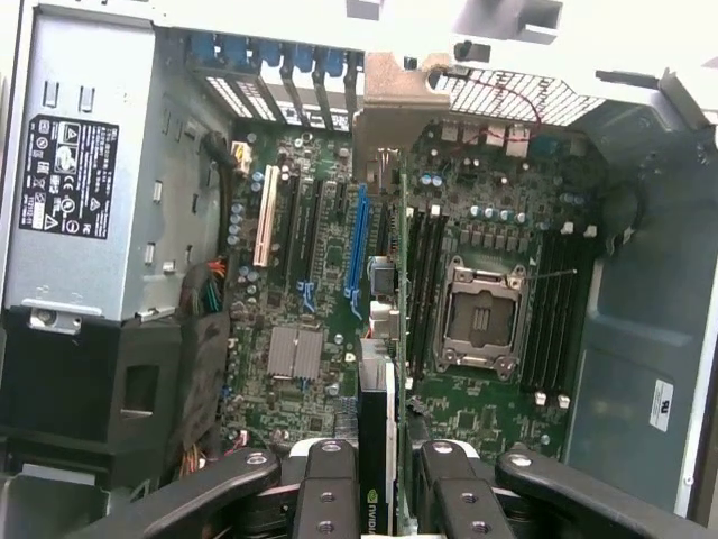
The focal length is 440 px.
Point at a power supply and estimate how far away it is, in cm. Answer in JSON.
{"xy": [84, 191], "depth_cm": 24.3}
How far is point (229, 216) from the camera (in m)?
0.387
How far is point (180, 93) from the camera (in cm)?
27.8
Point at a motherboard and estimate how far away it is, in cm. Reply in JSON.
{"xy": [303, 282], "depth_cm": 38.0}
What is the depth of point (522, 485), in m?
0.092
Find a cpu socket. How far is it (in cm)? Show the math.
Pixel: (481, 314)
Edge pixels: (473, 366), (488, 273)
Apparent span = √((488 - 473)² + (366 - 273)²) = 94 px
Real span ≈ 8.2 cm
Depth = focal length × real span / apparent span = 440 × 8.2 / 94 = 38.4 cm
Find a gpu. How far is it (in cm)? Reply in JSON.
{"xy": [375, 426], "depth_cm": 12.2}
